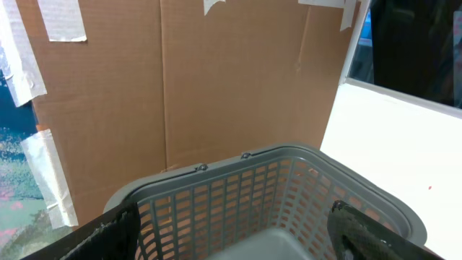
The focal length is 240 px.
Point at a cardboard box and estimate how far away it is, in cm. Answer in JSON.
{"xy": [186, 87], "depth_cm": 48.4}
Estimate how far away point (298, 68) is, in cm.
64.1
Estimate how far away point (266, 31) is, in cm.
53.4
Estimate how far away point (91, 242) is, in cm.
6.8
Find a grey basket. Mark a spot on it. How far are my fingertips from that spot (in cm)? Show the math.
Where the fingertips would meet: pixel (230, 213), depth ≈ 9.5 cm
Grey basket: pixel (273, 188), depth ≈ 54.3 cm
Forward = object depth - fingertip depth = 54.3 - 9.5 = 44.8 cm
Right of the fingertips ≈ 9.5 cm
Down from the fingertips ≈ 10.0 cm
Straight-line distance = sqrt(forward^2 + right^2 + down^2) = sqrt(44.8^2 + 9.5^2 + 10.0^2) = 46.9 cm
